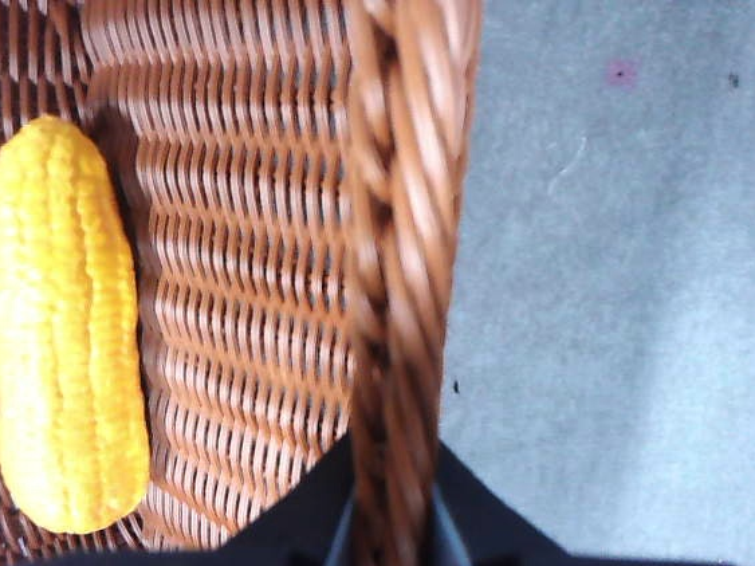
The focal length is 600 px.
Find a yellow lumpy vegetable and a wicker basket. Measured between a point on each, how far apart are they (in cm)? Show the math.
Yellow lumpy vegetable: at (73, 443), depth ≈ 18.5 cm
Wicker basket: at (252, 124), depth ≈ 16.0 cm
Difference in the image plane ≈ 10.8 cm
Depth difference = 18.5 - 16.0 = 2.5 cm
Straight-line distance = sqrt(difference in the image plane^2 + depth difference^2) = sqrt(10.8^2 + 2.5^2) = 11.1 cm
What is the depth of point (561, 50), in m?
0.230
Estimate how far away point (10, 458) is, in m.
0.184
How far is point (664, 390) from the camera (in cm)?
23.6
